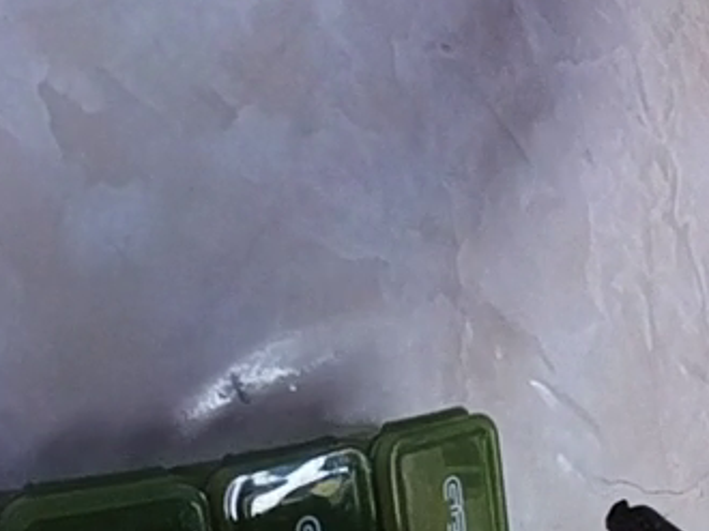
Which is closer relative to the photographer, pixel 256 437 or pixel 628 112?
pixel 256 437

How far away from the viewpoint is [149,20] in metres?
0.139

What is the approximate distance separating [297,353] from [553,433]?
77 millimetres

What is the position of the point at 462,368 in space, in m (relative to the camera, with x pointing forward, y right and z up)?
(0.169, 0.024, -0.023)

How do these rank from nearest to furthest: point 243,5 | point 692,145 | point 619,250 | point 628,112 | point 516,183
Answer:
point 243,5, point 516,183, point 619,250, point 628,112, point 692,145

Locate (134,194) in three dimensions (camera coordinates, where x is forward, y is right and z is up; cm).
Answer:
(12.9, -3.9, 1.2)

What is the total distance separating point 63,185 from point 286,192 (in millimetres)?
46

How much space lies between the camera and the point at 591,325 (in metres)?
0.204

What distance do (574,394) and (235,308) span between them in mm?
100

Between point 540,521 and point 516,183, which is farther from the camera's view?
point 516,183

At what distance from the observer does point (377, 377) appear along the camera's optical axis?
0.153 m

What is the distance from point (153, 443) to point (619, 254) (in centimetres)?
15.5

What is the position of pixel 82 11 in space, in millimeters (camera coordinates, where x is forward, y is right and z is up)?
(130, -51, 47)

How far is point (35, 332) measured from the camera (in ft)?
0.369

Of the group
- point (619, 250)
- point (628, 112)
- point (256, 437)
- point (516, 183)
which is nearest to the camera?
point (256, 437)

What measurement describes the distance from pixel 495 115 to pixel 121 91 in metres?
0.105

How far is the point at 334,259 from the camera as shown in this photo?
153mm

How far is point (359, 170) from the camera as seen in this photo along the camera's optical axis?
16.3cm

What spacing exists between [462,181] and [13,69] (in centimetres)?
10.8

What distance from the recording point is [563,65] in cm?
23.0

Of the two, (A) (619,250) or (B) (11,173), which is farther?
(A) (619,250)

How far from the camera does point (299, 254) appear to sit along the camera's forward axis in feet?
0.486

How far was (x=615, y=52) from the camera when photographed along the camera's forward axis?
0.256 m
